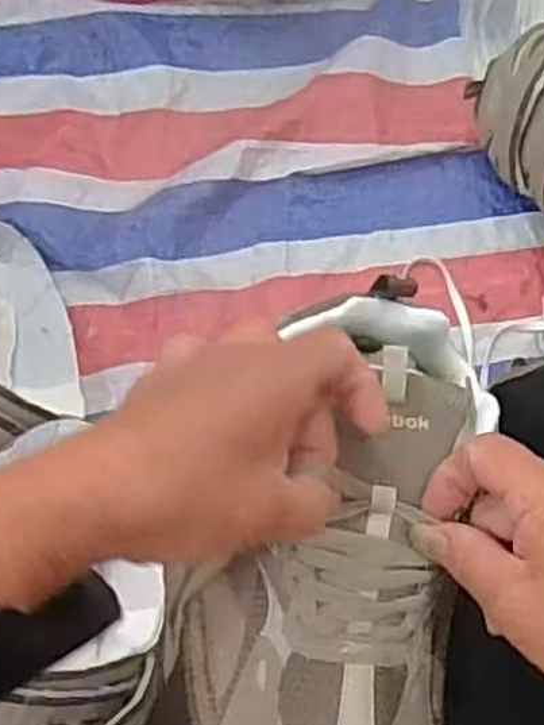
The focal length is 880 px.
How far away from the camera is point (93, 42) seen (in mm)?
995

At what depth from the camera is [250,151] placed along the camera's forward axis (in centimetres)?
89.9

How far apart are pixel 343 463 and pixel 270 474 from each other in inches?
2.79

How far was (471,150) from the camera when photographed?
2.987 ft

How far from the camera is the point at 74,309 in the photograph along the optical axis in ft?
2.979

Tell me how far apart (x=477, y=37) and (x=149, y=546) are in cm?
81.7

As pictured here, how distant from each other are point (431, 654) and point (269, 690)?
7.6 centimetres

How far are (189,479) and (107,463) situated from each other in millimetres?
26

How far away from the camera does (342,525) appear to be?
1.206 ft

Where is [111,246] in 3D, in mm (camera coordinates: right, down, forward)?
(-158, -115, 906)

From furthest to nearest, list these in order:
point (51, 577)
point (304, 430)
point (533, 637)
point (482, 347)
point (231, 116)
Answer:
point (231, 116) > point (482, 347) > point (304, 430) > point (533, 637) > point (51, 577)

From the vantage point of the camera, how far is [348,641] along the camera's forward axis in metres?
0.363

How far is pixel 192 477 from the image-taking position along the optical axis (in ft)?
0.940

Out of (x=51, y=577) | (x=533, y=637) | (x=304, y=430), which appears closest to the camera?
(x=51, y=577)

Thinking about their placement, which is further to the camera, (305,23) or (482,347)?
(305,23)

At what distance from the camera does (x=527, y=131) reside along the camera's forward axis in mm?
824

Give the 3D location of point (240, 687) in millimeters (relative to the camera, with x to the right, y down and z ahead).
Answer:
(-13, 141, 375)

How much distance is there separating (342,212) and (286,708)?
0.637 metres

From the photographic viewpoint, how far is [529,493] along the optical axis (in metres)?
0.323

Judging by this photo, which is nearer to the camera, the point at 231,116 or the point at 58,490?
the point at 58,490

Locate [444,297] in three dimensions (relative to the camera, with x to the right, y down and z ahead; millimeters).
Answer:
(173, -64, 865)

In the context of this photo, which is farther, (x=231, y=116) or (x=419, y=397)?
(x=231, y=116)

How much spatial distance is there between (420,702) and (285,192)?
0.632 metres
